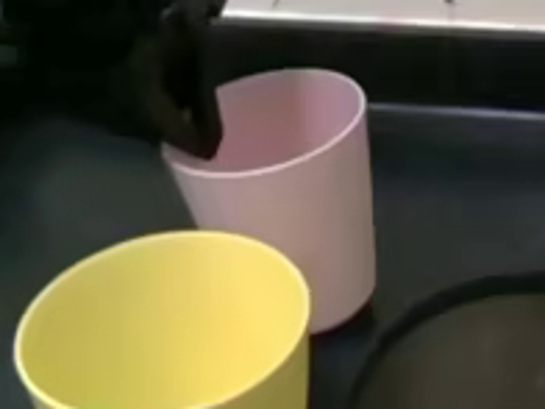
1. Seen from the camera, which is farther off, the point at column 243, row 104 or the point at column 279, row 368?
the point at column 243, row 104
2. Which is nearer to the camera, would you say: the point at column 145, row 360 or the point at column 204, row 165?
the point at column 145, row 360
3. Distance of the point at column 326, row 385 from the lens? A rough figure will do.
approximately 13 inches
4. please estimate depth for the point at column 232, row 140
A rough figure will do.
approximately 14 inches
